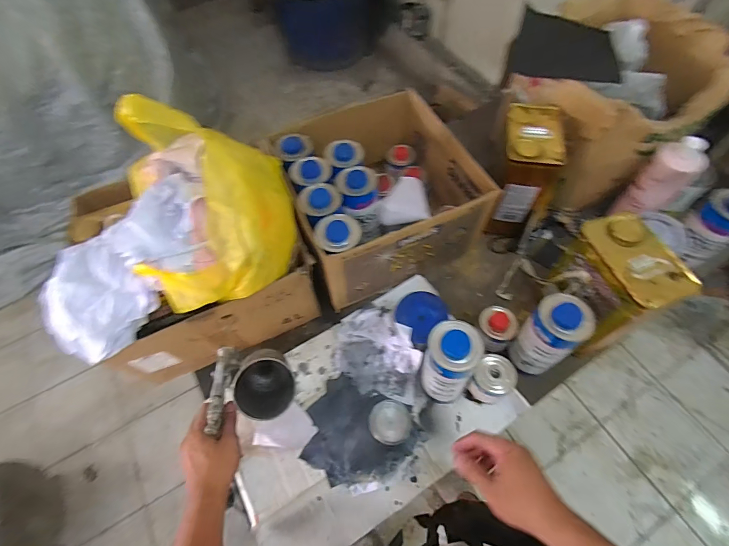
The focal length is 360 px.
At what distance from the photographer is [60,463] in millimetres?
1221

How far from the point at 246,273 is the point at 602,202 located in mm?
832

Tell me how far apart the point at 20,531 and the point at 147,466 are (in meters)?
0.363

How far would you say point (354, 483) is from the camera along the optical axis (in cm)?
63.1

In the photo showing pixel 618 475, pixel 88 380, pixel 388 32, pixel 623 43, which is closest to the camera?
pixel 623 43

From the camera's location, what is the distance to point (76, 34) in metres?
1.354

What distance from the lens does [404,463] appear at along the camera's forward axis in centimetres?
65.0

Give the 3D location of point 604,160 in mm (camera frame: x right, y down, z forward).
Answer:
(517, -243, 777)

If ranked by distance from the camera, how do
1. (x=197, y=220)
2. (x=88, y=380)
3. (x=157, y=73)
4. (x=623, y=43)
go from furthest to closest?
(x=157, y=73)
(x=88, y=380)
(x=623, y=43)
(x=197, y=220)

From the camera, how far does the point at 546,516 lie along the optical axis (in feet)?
1.232

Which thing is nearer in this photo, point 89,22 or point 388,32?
point 89,22

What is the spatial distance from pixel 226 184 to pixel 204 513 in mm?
429

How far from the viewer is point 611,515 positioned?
3.795ft

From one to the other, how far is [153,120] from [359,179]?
36.2 centimetres

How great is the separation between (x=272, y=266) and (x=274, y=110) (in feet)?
6.150

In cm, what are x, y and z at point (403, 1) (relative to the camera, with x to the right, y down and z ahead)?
(22.4, -157.2, 209.3)

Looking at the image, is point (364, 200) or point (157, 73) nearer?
point (364, 200)

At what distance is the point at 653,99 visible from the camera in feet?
2.540

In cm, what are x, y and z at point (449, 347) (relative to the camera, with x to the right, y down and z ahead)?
(13.0, 11.5, 55.6)

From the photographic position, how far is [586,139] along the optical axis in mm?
737

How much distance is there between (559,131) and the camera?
721 mm

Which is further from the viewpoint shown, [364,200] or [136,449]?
[136,449]

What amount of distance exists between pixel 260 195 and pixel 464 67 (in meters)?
1.894
